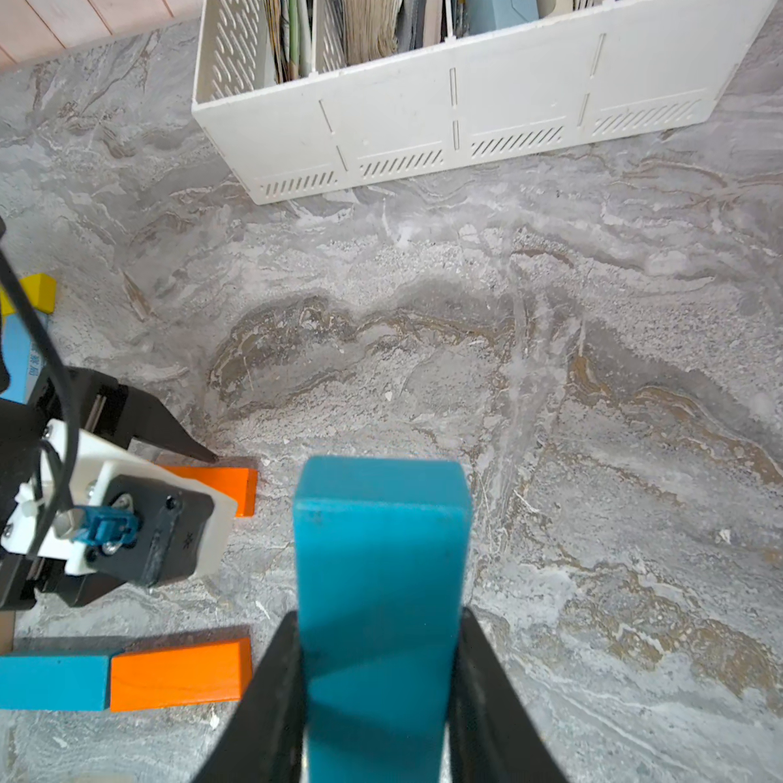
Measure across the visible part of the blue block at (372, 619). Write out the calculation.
Real size: about 2.8 cm
Edges: (299, 619), (459, 619)
Apparent size = 459 - 299 = 160 px
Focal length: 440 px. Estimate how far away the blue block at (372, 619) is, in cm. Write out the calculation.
Distance from the camera = focal length * real size / apparent size = 440 * 2.8 / 160 = 7.7 cm
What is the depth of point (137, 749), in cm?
27.6
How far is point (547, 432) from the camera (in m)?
0.27
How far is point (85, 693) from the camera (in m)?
0.28
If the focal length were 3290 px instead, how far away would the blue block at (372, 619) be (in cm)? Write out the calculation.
Distance from the camera = focal length * real size / apparent size = 3290 * 2.8 / 160 = 57.6 cm
